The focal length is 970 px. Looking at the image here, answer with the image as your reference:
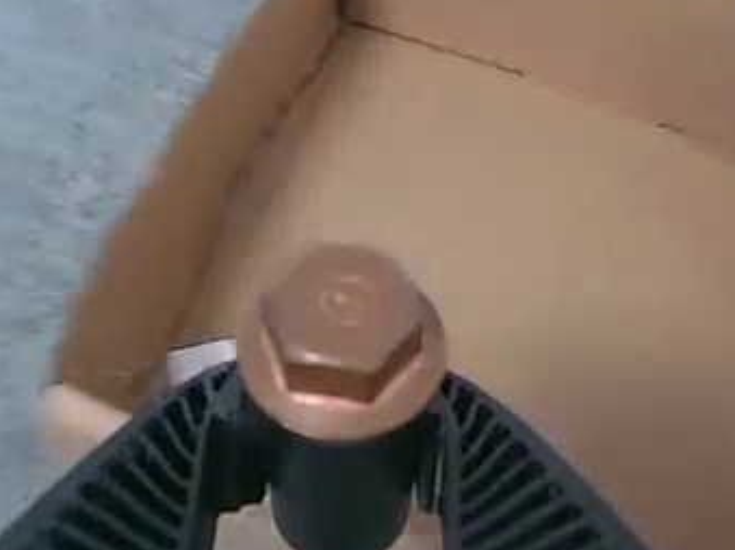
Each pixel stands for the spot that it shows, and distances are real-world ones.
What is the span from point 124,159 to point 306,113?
6.1cm

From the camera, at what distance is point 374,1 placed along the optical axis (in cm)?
33.7

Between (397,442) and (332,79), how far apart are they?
0.778 ft

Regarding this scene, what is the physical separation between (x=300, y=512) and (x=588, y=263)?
0.21 m

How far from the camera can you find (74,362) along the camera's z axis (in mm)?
215

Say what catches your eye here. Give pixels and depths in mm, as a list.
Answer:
- cardboard box [614,29]: 303 mm

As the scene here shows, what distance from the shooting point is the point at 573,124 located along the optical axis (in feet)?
1.10

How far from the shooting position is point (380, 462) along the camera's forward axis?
0.12 meters

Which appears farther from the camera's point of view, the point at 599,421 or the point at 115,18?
the point at 115,18

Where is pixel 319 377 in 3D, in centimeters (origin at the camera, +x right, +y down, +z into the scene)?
(-0.5, 1.1, 10.7)

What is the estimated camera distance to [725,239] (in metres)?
0.32

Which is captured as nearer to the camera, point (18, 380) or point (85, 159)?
point (18, 380)

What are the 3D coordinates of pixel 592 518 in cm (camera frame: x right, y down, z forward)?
(2.3, 2.4, 9.8)

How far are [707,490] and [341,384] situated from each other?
204 millimetres

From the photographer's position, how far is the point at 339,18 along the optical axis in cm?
34.3

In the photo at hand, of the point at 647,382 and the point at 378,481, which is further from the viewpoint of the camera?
the point at 647,382

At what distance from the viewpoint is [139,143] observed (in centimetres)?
31.8

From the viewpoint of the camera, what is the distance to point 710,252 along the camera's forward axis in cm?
31.7
